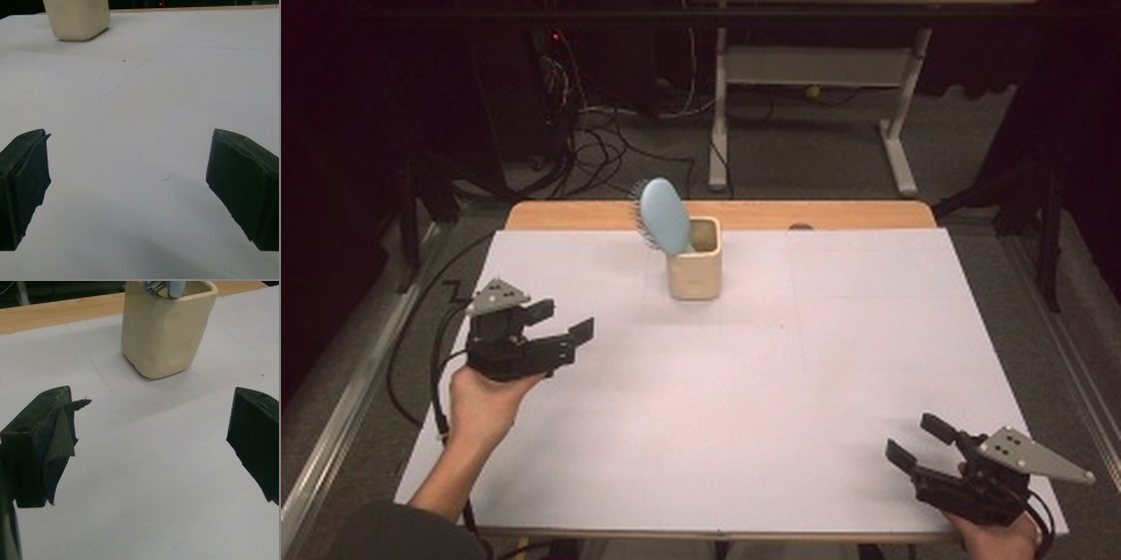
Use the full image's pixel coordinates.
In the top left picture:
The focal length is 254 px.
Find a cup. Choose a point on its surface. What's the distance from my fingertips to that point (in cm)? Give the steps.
Where the fingertips would meet: at (127, 154), depth ≈ 11.2 cm
Cup: at (77, 19), depth ≈ 36.9 cm
Ahead = object depth - fingertip depth = 36.9 - 11.2 = 25.7 cm
Right of the fingertips ≈ -5.3 cm
Down from the fingertips ≈ -18.3 cm
Straight-line distance = √(ahead² + right² + down²) = √(25.7² + (-5.3)² + (-18.3)²) = 32.0 cm
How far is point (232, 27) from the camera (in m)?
0.333
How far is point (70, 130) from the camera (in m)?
0.217
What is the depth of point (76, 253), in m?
0.132
